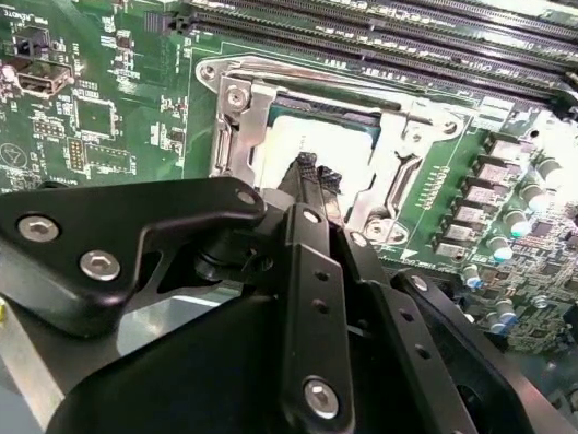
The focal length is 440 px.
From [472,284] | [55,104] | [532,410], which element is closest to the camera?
[532,410]

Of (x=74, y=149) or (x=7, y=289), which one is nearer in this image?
(x=7, y=289)

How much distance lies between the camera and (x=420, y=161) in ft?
0.57

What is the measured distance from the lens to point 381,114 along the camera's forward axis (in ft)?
0.53

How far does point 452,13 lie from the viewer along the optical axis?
5.59 inches

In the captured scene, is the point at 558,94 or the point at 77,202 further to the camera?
the point at 558,94

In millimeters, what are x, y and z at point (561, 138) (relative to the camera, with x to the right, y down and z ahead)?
(104, -30, 167)

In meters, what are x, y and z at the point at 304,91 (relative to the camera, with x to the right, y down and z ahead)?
(0.006, -0.046, 0.160)

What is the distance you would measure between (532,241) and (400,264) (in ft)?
0.19

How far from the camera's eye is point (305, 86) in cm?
15.9

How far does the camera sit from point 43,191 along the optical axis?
7.8 centimetres

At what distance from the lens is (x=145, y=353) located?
66 millimetres

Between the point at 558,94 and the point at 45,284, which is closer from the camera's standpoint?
the point at 45,284

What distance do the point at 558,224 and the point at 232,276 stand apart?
0.16m

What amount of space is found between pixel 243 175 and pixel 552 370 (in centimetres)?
20.2

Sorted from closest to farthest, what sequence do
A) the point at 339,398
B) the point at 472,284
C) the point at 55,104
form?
the point at 339,398
the point at 55,104
the point at 472,284

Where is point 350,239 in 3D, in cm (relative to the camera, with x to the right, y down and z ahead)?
(1.7, 0.7, 12.5)

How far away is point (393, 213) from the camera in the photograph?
0.19m

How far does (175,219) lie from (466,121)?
0.404ft

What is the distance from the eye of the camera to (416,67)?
0.15 m

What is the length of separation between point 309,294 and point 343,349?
13mm

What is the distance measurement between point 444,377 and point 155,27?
0.415 ft

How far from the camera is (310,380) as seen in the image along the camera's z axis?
6.5 cm
